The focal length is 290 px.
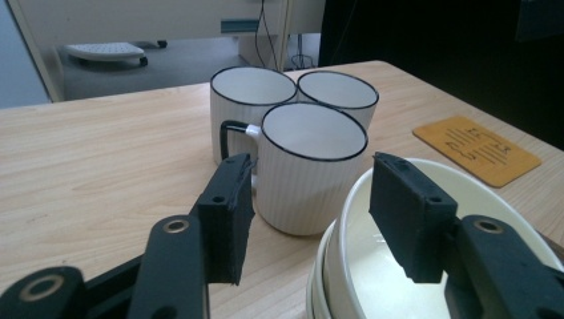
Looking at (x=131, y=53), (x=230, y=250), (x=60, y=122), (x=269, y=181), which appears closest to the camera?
(x=230, y=250)

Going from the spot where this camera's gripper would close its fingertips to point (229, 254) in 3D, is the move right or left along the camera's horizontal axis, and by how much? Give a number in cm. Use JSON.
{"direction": "left", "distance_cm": 2.4}

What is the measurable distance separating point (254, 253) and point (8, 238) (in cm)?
19.8

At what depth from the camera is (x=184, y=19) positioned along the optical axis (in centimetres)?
135.0

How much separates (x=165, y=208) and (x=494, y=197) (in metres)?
0.257

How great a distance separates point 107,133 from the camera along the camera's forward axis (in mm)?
348

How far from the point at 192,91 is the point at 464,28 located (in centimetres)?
106.9

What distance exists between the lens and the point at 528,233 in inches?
5.69

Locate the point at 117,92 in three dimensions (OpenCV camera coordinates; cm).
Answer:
(-87.2, -35.5, 151.7)

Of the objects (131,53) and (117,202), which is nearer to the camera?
(117,202)

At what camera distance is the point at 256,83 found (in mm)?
323

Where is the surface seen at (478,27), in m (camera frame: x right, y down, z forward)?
(0.686, -0.465, 1.004)

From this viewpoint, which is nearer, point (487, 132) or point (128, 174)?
point (128, 174)

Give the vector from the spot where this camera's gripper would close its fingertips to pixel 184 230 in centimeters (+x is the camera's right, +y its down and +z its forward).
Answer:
(-3.2, 0.9, -4.7)

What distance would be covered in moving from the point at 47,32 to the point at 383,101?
1.332 meters

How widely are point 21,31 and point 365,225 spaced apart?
4.792 ft

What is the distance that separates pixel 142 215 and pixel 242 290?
0.116 metres

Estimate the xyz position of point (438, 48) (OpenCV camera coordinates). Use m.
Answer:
(0.629, -0.449, 1.159)

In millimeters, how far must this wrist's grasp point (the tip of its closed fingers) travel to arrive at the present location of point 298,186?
111

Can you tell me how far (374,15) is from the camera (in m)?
1.377

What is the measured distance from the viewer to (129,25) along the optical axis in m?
1.256

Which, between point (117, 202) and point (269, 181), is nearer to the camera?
point (269, 181)

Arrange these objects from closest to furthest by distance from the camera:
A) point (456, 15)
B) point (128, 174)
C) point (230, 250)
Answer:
1. point (230, 250)
2. point (128, 174)
3. point (456, 15)

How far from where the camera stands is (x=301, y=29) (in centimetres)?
166.9

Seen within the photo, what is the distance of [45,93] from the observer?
48.22 inches

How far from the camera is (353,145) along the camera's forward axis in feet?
0.817

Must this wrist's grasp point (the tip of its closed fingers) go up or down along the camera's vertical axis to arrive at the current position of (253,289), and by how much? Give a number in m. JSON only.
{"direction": "down", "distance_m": 0.094}
